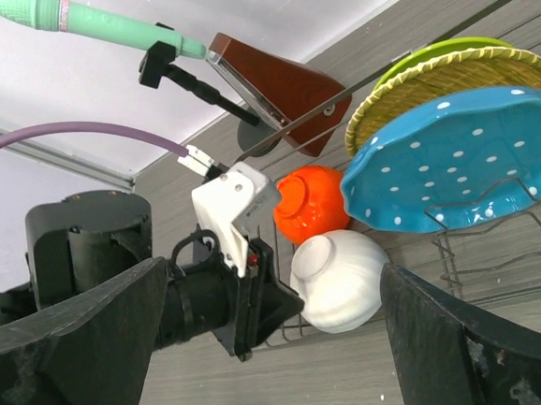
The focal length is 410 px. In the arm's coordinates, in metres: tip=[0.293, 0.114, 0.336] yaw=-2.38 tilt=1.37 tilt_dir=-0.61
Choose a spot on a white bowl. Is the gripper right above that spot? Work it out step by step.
White bowl: pixel (341, 259)
Where the gripper would land: (517, 347)
Error right in the picture ~ -0.122 m
Error up in the picture ~ 0.089 m
Picture right, in the arm's axes = (cos(yaw), sin(yaw)) = (cos(-2.38), sin(-2.38)) = (-0.724, -0.690)
Picture up, in the arm's axes = (-sin(yaw), cos(yaw)) = (0.690, -0.724)
Move = error right * picture right + error up * picture up = -0.122 * (-0.724, -0.690) + 0.089 * (0.690, -0.724) = (0.150, 0.020) m
Goal = tip + move = (0.293, 0.114) + (0.150, 0.020) = (0.443, 0.134) m
Length of the move = sqrt(0.150**2 + 0.020**2) = 0.151 m
Lined up (within 0.02 m)? 0.151 >= 0.02, so no
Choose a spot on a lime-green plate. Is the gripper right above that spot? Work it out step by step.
Lime-green plate: pixel (459, 44)
Where the gripper would land: (517, 347)
Error right in the picture ~ 0.044 m, ignoring height (the point only appears left of the landing spot because of the viewpoint)
Error up in the picture ~ 0.213 m
Picture right, in the arm's axes = (cos(yaw), sin(yaw)) = (cos(-2.38), sin(-2.38)) = (-0.724, -0.690)
Picture up, in the arm's axes = (-sin(yaw), cos(yaw)) = (0.690, -0.724)
Move = error right * picture right + error up * picture up = 0.044 * (-0.724, -0.690) + 0.213 * (0.690, -0.724) = (0.115, -0.185) m
Goal = tip + move = (0.293, 0.114) + (0.115, -0.185) = (0.408, -0.071) m
Length of the move = sqrt(0.115**2 + (-0.185)**2) = 0.218 m
Lined up (within 0.02 m)? 0.218 >= 0.02, so no
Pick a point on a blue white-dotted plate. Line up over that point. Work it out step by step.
Blue white-dotted plate: pixel (484, 150)
Where the gripper would land: (517, 347)
Error right in the picture ~ 0.035 m, ignoring height (the point only appears left of the landing spot because of the viewpoint)
Error up in the picture ~ 0.139 m
Picture right, in the arm's axes = (cos(yaw), sin(yaw)) = (cos(-2.38), sin(-2.38)) = (-0.724, -0.690)
Picture up, in the arm's axes = (-sin(yaw), cos(yaw)) = (0.690, -0.724)
Move = error right * picture right + error up * picture up = 0.035 * (-0.724, -0.690) + 0.139 * (0.690, -0.724) = (0.071, -0.125) m
Goal = tip + move = (0.293, 0.114) + (0.071, -0.125) = (0.364, -0.011) m
Length of the move = sqrt(0.071**2 + (-0.125)**2) = 0.144 m
Lined up before moving (within 0.02 m)? 0.144 >= 0.02, so no
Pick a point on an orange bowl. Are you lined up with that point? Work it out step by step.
Orange bowl: pixel (310, 214)
Where the gripper would land: (517, 347)
Error right in the picture ~ -0.176 m
Error up in the picture ~ 0.162 m
Picture right, in the arm's axes = (cos(yaw), sin(yaw)) = (cos(-2.38), sin(-2.38)) = (-0.724, -0.690)
Picture up, in the arm's axes = (-sin(yaw), cos(yaw)) = (0.690, -0.724)
Move = error right * picture right + error up * picture up = -0.176 * (-0.724, -0.690) + 0.162 * (0.690, -0.724) = (0.239, 0.004) m
Goal = tip + move = (0.293, 0.114) + (0.239, 0.004) = (0.532, 0.118) m
Length of the move = sqrt(0.239**2 + 0.004**2) = 0.239 m
Lined up (within 0.02 m)? 0.239 >= 0.02, so no
